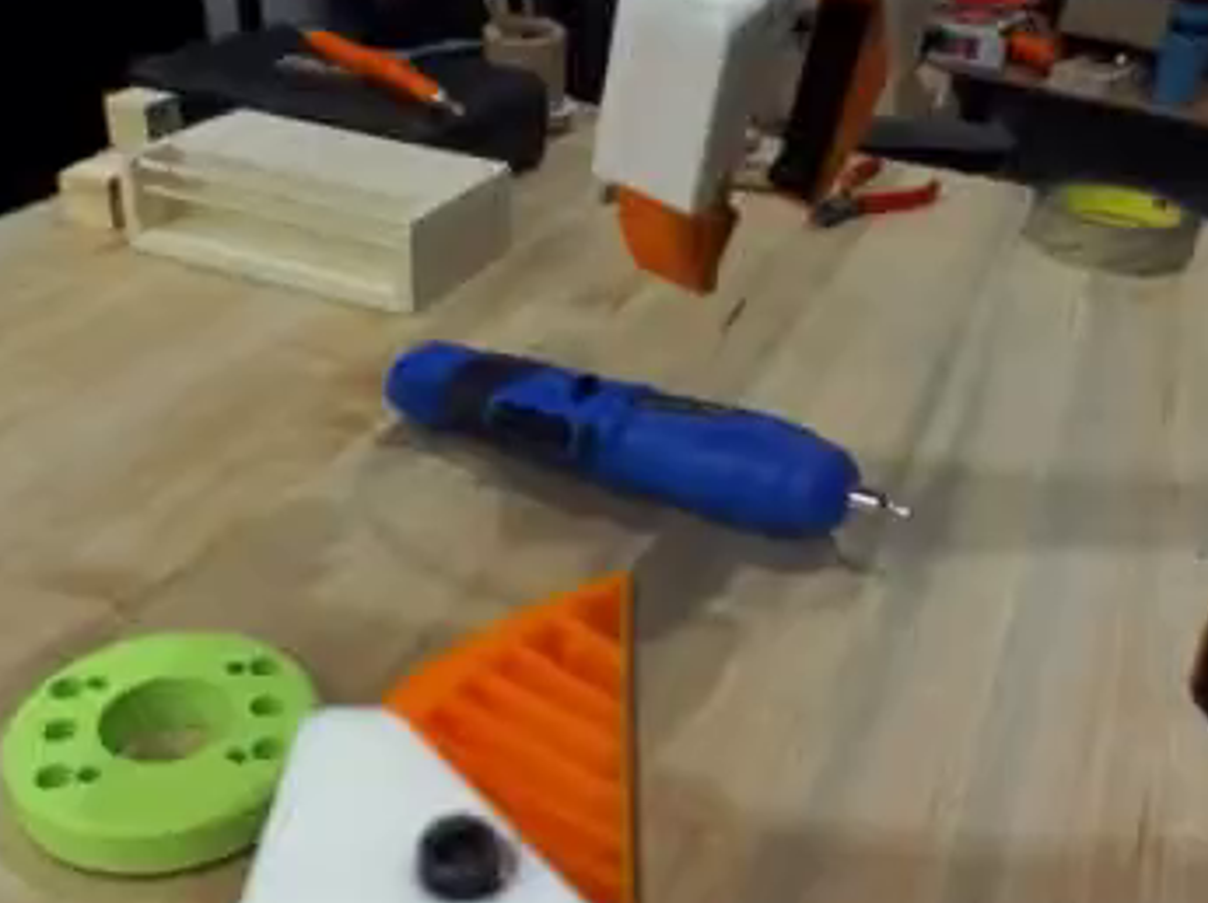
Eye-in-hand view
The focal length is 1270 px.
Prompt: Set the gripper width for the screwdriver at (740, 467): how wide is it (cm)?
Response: 4.1

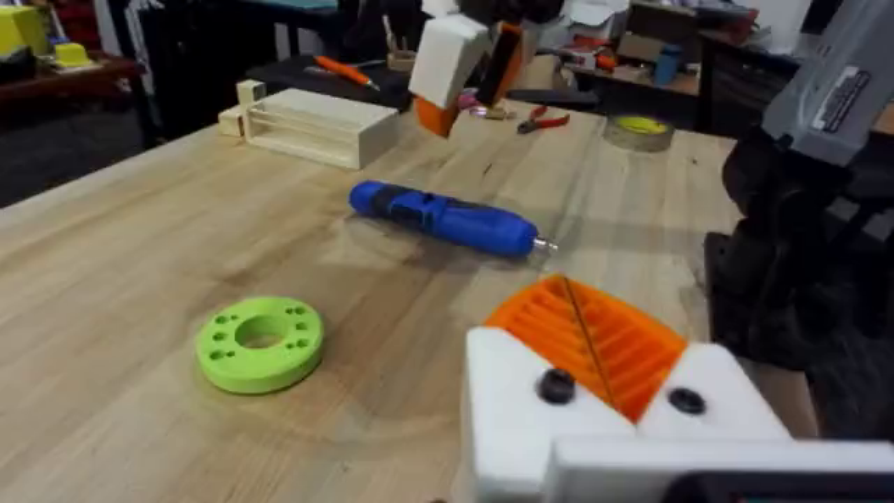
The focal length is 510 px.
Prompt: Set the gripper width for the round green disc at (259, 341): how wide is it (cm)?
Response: 8.6

